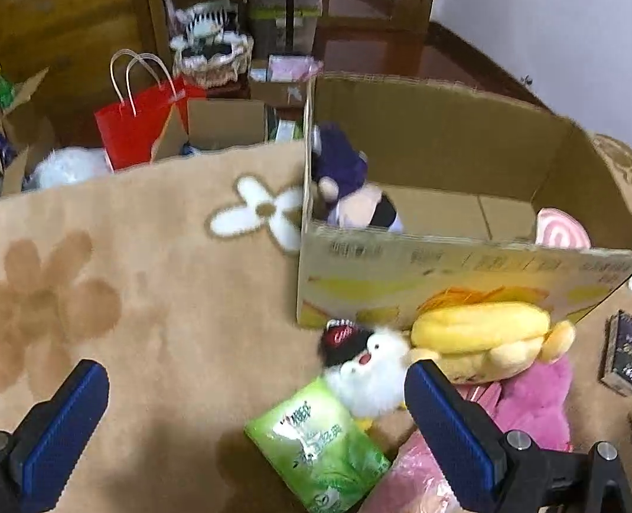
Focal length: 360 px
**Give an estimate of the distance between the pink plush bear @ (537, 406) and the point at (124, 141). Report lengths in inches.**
30.2 inches

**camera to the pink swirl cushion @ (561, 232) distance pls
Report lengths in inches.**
9.3 inches

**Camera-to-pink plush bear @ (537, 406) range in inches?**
7.2 inches

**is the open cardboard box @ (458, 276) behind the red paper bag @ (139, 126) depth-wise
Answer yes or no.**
no

